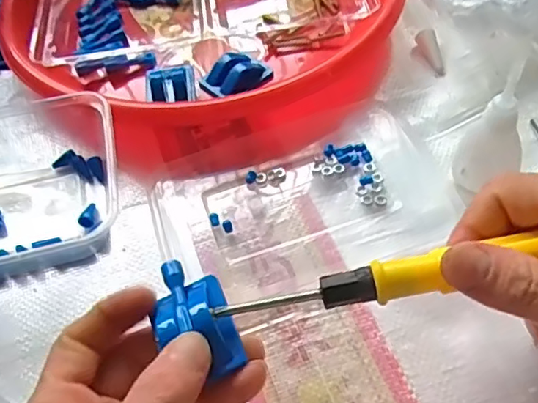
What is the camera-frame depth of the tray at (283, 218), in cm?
34.0
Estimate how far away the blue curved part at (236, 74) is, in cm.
39.9
